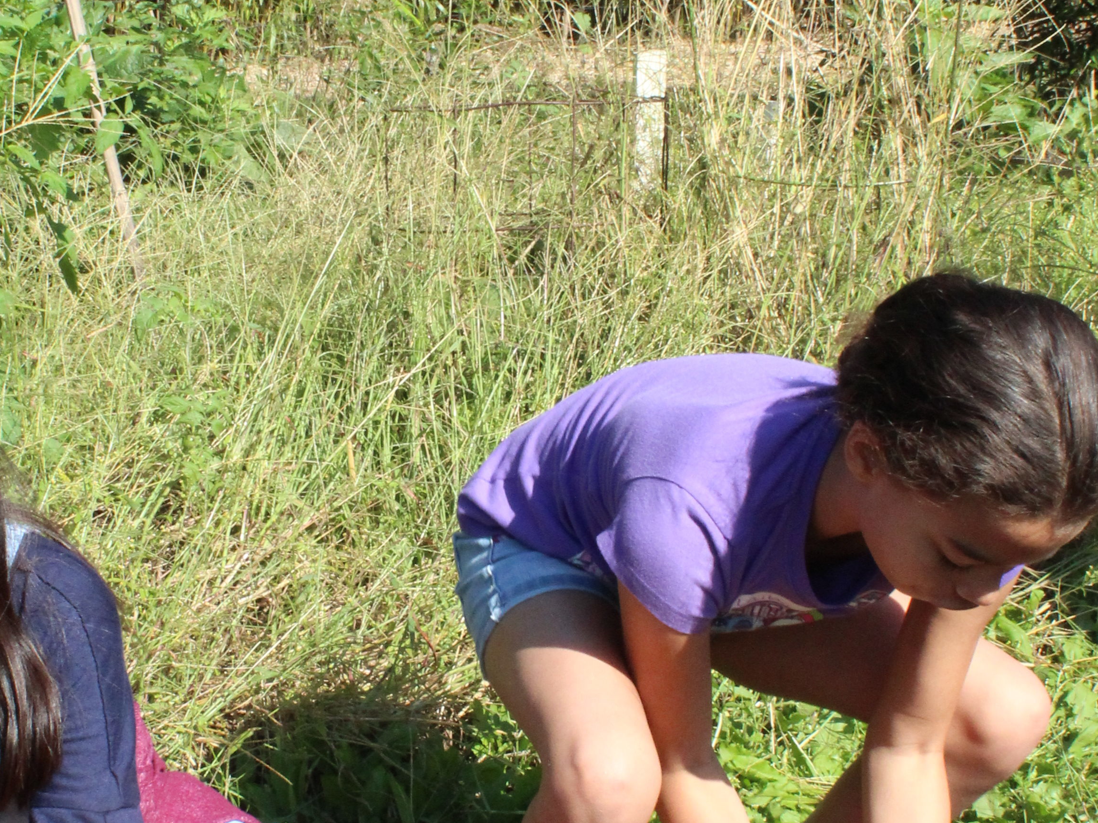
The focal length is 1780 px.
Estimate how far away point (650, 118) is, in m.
4.473
